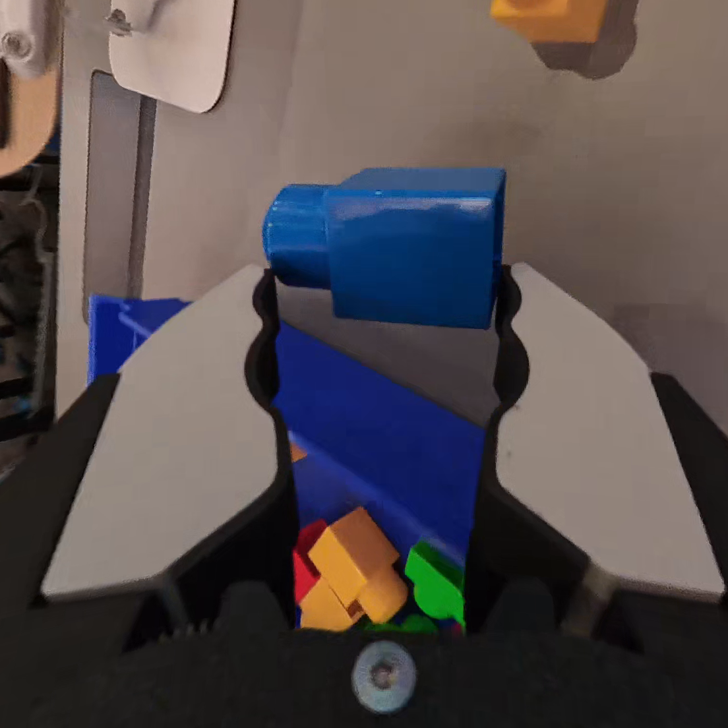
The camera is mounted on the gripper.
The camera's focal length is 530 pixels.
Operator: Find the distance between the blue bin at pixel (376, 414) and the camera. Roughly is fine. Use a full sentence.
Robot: The blue bin at pixel (376, 414) is at a depth of 0.26 m.
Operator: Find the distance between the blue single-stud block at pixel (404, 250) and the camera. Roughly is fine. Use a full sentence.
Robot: The blue single-stud block at pixel (404, 250) is at a depth of 0.11 m.
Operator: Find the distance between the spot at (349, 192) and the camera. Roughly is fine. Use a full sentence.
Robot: The spot at (349, 192) is at a depth of 0.11 m.
